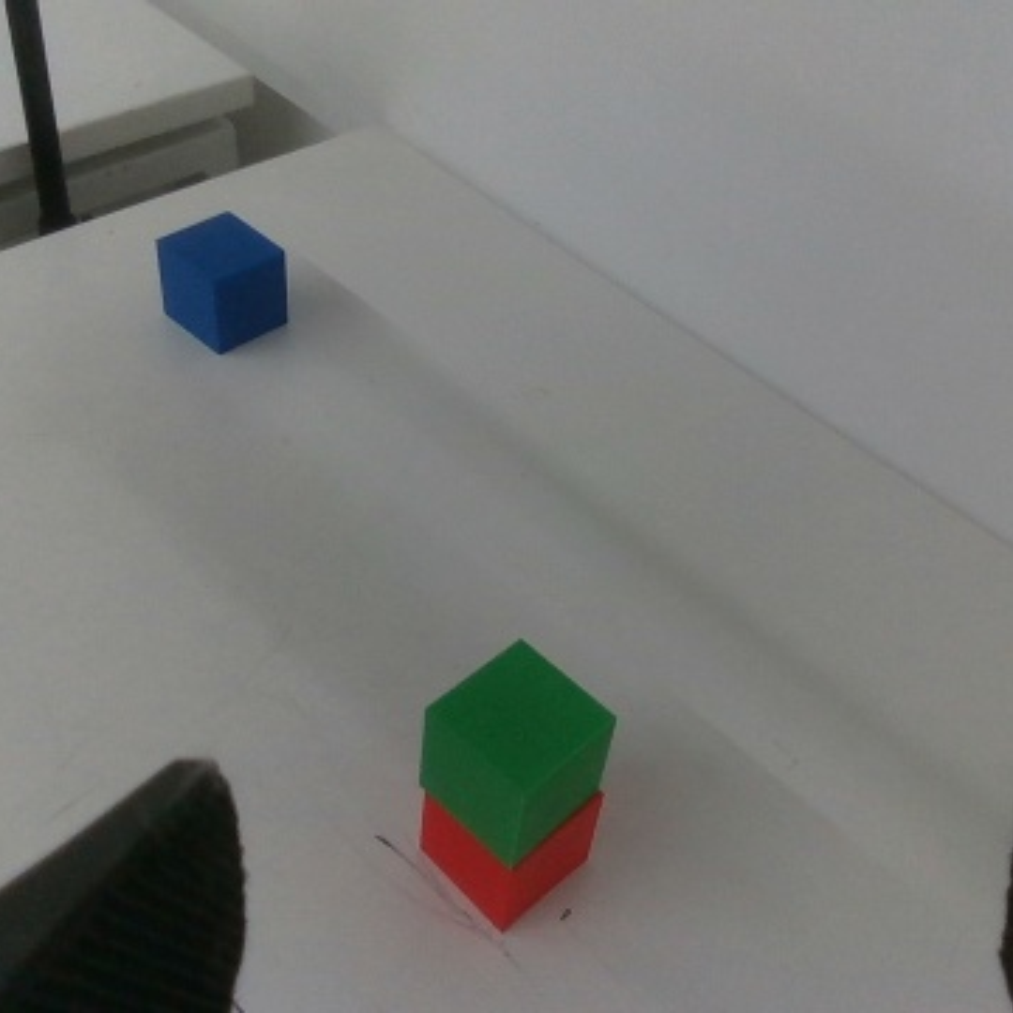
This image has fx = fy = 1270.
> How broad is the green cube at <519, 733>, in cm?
~6.5 centimeters
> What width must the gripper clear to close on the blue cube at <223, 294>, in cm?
~7.5 centimeters
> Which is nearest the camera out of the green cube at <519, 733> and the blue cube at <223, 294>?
The green cube
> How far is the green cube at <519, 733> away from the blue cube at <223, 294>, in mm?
~368 millimeters
